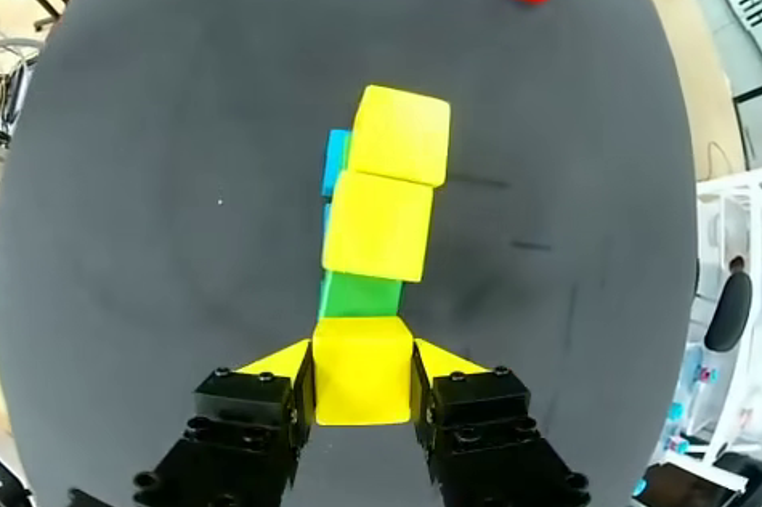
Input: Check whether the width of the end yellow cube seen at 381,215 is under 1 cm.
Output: No
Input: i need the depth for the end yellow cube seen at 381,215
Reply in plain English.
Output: About 10.1 cm.
